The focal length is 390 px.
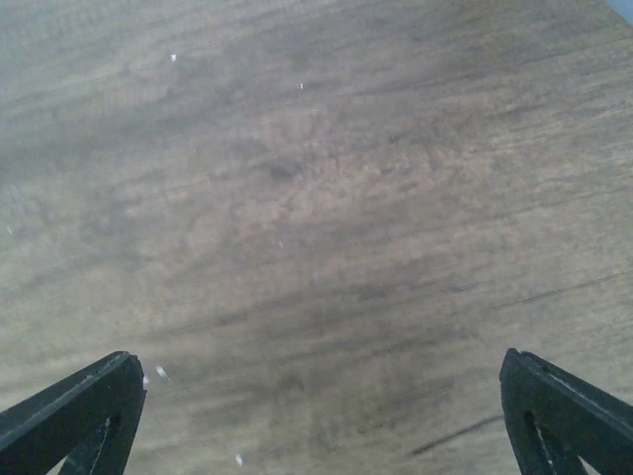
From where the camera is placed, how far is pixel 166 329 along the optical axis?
7.24 inches

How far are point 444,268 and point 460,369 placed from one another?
0.047m

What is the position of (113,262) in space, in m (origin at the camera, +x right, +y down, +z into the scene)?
(-0.107, 0.013, 0.204)

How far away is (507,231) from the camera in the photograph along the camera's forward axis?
0.629ft

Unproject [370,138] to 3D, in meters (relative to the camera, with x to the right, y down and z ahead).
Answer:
(0.033, -0.059, 0.229)

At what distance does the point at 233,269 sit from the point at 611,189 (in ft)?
0.653

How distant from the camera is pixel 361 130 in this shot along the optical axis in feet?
0.764

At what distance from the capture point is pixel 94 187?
0.758ft

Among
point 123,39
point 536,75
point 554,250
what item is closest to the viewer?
point 554,250

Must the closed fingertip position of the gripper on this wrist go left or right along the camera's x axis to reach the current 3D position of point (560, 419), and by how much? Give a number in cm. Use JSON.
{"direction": "right", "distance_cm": 4.5}

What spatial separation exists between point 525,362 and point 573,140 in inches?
7.19

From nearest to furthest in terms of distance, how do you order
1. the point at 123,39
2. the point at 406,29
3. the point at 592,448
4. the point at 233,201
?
1. the point at 592,448
2. the point at 233,201
3. the point at 406,29
4. the point at 123,39

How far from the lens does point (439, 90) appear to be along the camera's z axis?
0.796 ft

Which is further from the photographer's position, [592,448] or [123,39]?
[123,39]

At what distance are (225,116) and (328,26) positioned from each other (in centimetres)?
11.0

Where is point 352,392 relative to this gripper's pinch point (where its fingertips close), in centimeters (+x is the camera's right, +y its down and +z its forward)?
(1.5, 3.1, 6.8)

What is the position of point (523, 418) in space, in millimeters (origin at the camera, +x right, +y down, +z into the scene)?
(46, 40, 84)

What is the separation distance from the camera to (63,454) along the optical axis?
0.221ft

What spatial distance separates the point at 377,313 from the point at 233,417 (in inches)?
3.03

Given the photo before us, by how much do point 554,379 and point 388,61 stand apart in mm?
235

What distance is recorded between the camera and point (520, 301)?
0.572 feet

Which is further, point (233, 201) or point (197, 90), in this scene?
point (197, 90)

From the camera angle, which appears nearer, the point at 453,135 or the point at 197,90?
the point at 453,135

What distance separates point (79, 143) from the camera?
0.822 feet

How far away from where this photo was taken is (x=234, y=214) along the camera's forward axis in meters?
0.212

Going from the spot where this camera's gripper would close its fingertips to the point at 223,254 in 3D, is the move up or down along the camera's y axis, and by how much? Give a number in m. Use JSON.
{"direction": "up", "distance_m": 0.025}

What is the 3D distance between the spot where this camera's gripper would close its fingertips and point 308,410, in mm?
76
